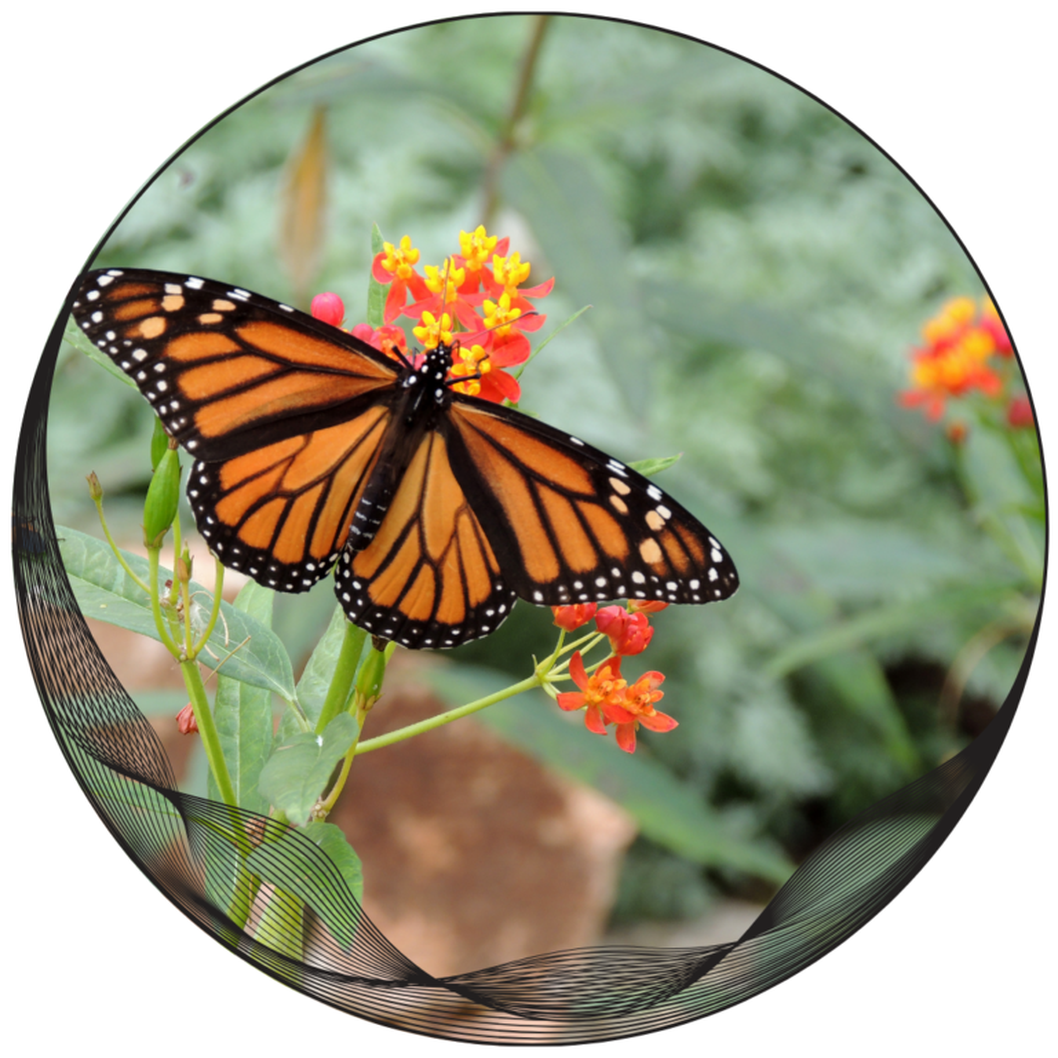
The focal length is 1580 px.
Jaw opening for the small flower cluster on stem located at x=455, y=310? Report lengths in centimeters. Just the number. 2.9
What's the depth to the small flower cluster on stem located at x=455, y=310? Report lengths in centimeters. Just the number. 20.8
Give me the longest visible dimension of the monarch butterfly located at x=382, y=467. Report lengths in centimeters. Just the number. 9.4
